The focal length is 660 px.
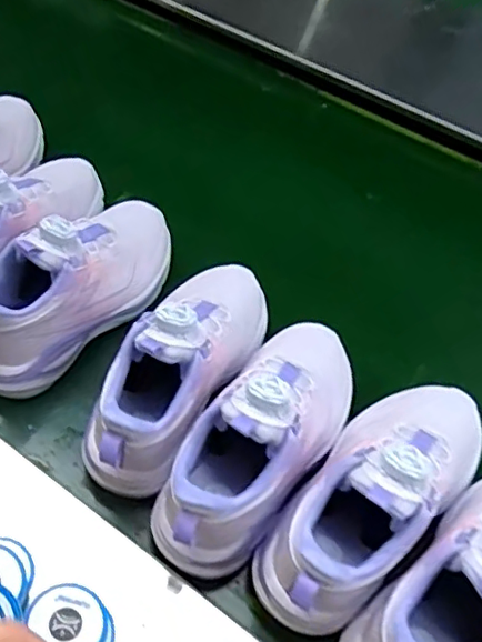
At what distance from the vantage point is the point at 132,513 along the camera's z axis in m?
0.461

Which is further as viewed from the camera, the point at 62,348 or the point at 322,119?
the point at 322,119

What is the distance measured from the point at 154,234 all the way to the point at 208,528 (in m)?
0.280

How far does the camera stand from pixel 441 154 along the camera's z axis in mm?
754

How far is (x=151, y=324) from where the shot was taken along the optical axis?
454 millimetres

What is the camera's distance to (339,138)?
0.767 m

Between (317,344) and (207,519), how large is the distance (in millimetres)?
186

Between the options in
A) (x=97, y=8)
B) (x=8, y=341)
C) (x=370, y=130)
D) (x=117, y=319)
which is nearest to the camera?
(x=8, y=341)

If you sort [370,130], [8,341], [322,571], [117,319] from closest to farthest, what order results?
[322,571], [8,341], [117,319], [370,130]

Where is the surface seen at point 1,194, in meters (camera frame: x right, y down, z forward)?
(-0.189, -0.098, 0.509)

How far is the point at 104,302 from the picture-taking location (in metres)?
0.539

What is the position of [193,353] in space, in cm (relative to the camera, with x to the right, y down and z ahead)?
(-3.4, 2.3, 44.9)

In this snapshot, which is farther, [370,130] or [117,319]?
[370,130]

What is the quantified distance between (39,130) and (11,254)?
22.5 cm

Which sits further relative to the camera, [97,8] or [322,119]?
[97,8]

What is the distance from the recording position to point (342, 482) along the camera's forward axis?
417 millimetres

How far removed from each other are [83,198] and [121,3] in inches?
15.70

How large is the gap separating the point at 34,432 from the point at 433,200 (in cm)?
47.1

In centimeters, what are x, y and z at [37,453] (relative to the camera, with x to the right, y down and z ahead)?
(-16.0, 10.4, 49.1)

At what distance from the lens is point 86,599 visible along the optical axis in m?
0.385

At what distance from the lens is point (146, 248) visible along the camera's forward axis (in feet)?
1.888

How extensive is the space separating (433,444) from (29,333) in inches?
11.81

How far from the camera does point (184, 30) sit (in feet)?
2.822
